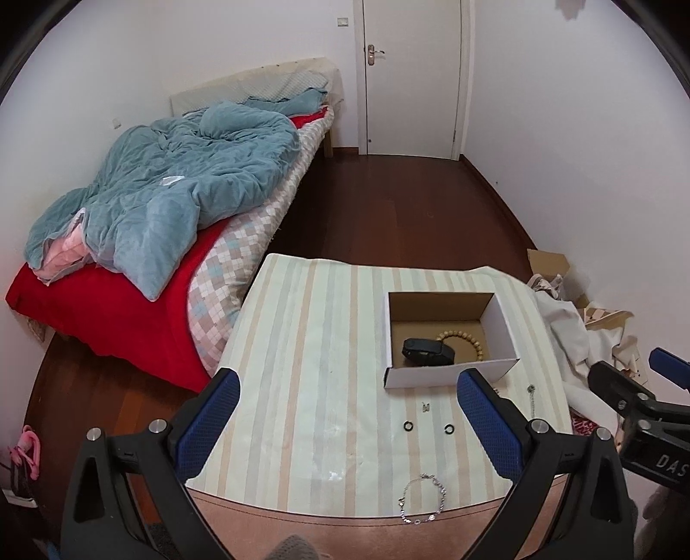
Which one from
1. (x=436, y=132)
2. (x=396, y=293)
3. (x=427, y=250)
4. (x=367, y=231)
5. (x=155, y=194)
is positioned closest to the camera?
(x=396, y=293)

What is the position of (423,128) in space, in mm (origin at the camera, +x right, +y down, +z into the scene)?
(666, -1444, 1930)

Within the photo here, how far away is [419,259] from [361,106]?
5.125 feet

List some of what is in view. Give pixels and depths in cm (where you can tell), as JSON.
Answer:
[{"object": "wooden bead bracelet", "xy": [464, 340]}, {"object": "open cardboard box", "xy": [500, 332], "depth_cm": 34.1}, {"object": "thin bracelet", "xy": [423, 500]}, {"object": "black band", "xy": [427, 350]}]

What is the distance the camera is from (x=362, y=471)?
273 millimetres

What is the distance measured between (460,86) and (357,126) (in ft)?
3.277

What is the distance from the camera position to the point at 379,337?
1.338 ft

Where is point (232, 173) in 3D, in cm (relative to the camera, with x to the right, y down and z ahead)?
(-31.0, -32.2, 61.3)

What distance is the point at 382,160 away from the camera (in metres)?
2.051

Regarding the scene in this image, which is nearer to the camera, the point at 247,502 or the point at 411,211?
the point at 247,502

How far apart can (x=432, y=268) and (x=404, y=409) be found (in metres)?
0.923

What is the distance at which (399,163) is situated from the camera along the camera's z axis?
2.011 metres

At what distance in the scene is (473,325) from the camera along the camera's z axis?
410 millimetres

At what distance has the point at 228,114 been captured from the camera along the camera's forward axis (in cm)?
100.4

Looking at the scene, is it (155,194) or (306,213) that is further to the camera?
(306,213)

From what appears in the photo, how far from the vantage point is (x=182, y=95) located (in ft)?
5.170

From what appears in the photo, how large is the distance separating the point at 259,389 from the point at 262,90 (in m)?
2.295

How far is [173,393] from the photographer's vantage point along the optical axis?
0.760 meters
